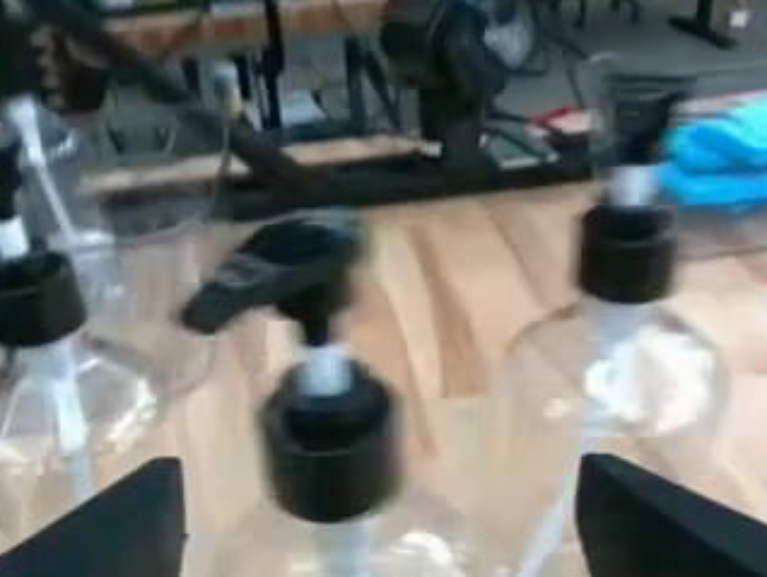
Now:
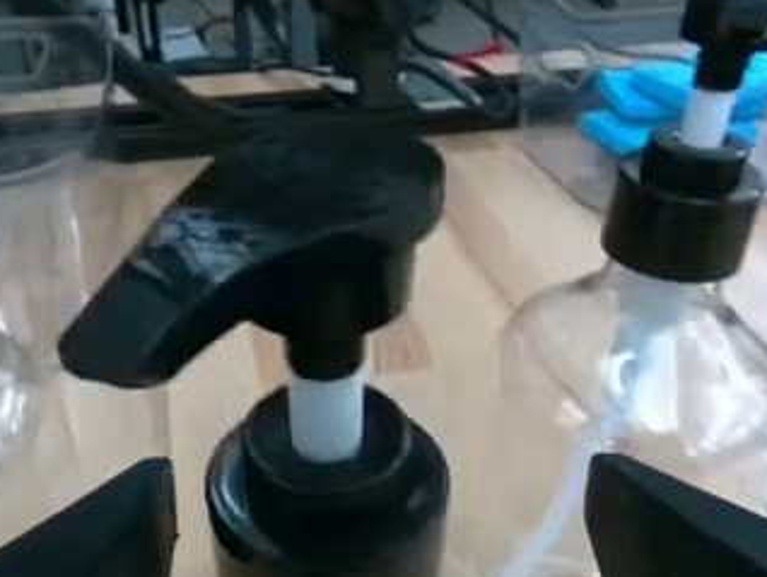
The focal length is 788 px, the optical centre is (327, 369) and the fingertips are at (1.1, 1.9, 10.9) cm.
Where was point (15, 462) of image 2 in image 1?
[148, 439]
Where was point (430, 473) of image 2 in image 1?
[389, 406]
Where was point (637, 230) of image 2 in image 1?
[594, 268]
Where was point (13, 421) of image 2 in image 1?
[147, 411]
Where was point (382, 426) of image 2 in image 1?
[359, 375]
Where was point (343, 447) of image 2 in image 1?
[334, 387]
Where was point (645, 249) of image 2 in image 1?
[601, 282]
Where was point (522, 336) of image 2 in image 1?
[523, 356]
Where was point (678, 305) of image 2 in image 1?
[634, 322]
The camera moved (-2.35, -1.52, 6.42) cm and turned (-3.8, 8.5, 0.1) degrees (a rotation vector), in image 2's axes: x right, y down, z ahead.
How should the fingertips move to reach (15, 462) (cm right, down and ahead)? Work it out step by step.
In image 1: (148, 439)
Lens distortion: small
Without the rotation = (148, 439) rotated by (3.8, -8.5, -0.1) degrees = (21, 389)
Shift in y = 389 − 462 = -73 px
Pixels from centre = 389 − 369 = 20 px
Depth = (focal length × move down − pixels from centre × move ahead) / shift = (788 × (-1.52) − 20 × 6.42) / (-73) = (-1197.76 − 128.4) / (-73) = -1326.16 / (-73) = 18.2 cm
Right of the camera = (x − centre x) × depth / focal length = (15 − 327) × 18.2 / 788 = -7.2 cm
Down from the camera = (y − centre y) × depth / focal length = (462 − 369) × 18.2 / 788 = 2.1 cm
Offset = (right, down, depth) − fingertips = (-7.2, 2.1, 18.2) − (1.1, 1.9, 10.9) = (-8.3, 0.2, 7.3) cm
If I closed now, would that point be between the fingertips? no
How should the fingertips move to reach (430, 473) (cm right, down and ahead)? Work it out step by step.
In image 1: (389, 406)
Lens distortion: small
Without the rotation = (389, 406) rotated by (3.8, -8.5, -0.1) degrees = (272, 354)
Shift in x = 272 − 430 = -158 px
Pixels from centre = 272 − 327 = -55 px
Depth = (focal length × move right − pixels from centre × move ahead) / shift = (788 × (-2.35) − (-55) × 6.42) / (-158) = (-1851.8 − (-353.1)) / (-158) = -1498.7 / (-158) = 9.5 cm
Right of the camera = (x − centre x) × depth / focal length = (430 − 327) × 9.5 / 788 = 1.2 cm
Down from the camera = (y − centre y) × depth / focal length = (473 − 369) × 9.5 / 788 = 1.3 cm
Offset = (right, down, depth) − fingertips = (1.2, 1.3, 9.5) − (1.1, 1.9, 10.9) = (0.1, -0.6, -1.4) cm
If I closed now, would that point be between the fingertips? maybe
